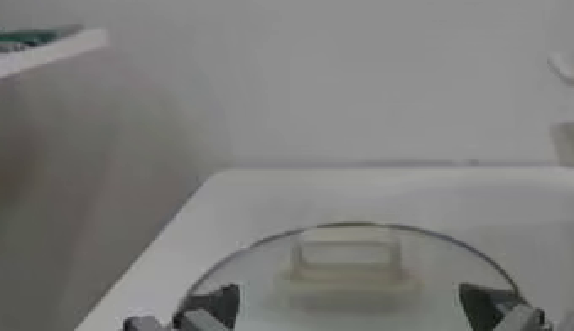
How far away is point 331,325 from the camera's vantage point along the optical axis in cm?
43.9

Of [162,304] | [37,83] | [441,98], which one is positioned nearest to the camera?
[162,304]

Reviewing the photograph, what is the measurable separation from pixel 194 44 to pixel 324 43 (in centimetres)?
17.8

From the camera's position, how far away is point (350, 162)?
0.766m

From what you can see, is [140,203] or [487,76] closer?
[487,76]

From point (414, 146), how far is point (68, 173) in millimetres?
527

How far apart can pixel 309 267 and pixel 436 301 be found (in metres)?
0.109

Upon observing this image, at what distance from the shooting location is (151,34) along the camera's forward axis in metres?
0.765

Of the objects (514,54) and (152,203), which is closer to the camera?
(514,54)

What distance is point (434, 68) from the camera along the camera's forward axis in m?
0.694

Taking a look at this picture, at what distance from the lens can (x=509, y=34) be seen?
0.659 m

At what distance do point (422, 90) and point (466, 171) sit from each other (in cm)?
11.9

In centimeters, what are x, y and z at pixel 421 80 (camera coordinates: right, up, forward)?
(17.3, 10.9, 70.4)

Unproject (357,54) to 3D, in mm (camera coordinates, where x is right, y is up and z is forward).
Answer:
(91, 142, 711)

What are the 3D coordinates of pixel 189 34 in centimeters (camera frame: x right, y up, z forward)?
(-12.9, 17.5, 75.2)

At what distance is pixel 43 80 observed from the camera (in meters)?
0.827

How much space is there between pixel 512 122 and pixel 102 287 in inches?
27.45

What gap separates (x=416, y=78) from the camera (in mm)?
704

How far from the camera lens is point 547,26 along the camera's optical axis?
0.645 metres

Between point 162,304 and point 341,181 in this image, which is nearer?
point 162,304

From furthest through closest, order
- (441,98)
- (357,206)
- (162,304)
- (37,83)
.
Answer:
(37,83), (441,98), (357,206), (162,304)

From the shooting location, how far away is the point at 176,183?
840 millimetres

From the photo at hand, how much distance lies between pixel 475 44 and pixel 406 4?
0.099 m
